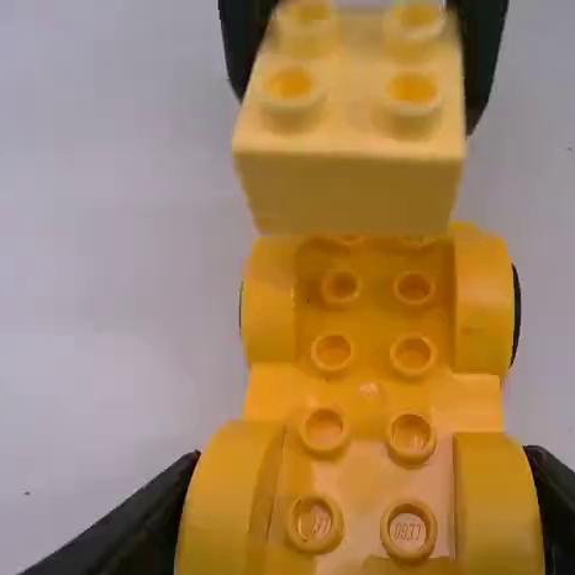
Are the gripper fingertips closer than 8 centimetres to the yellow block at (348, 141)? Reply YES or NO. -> YES.
